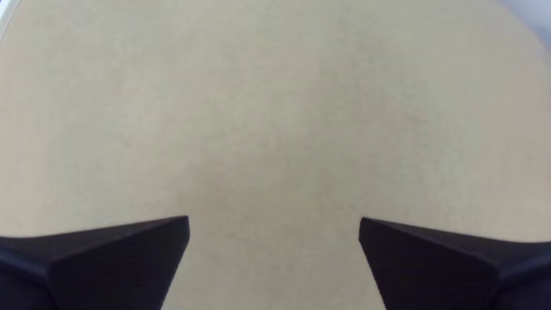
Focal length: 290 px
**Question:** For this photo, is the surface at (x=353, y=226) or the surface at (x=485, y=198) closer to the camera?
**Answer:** the surface at (x=353, y=226)

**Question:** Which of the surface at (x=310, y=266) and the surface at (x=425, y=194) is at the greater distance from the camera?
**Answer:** the surface at (x=425, y=194)

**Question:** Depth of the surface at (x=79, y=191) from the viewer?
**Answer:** around 0.174 m

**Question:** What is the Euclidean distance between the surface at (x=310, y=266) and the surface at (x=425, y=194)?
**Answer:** around 0.131 m

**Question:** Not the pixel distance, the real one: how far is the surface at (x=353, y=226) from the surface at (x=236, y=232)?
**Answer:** around 0.094 m

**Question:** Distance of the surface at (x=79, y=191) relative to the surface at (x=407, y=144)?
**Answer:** around 0.280 m

